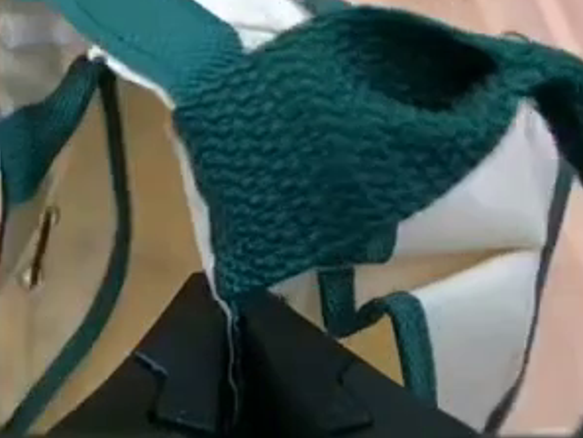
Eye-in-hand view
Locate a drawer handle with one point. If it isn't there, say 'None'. None
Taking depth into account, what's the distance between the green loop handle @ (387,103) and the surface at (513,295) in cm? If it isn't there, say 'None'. It comes to 5.4 centimetres.
